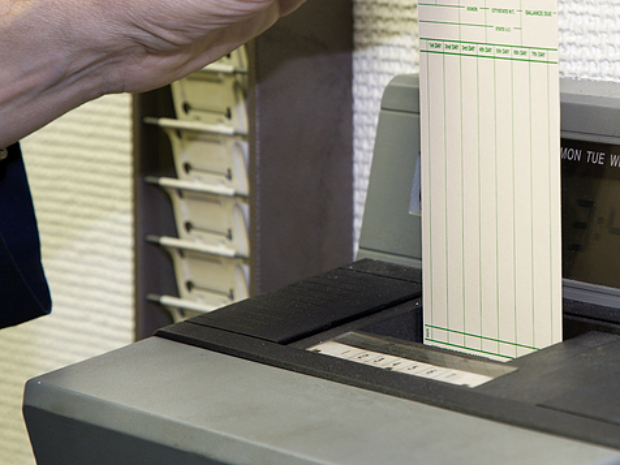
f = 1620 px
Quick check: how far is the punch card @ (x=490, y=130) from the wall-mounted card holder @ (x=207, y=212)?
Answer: Approx. 284 millimetres.
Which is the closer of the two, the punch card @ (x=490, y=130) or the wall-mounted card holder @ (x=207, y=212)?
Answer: The punch card.
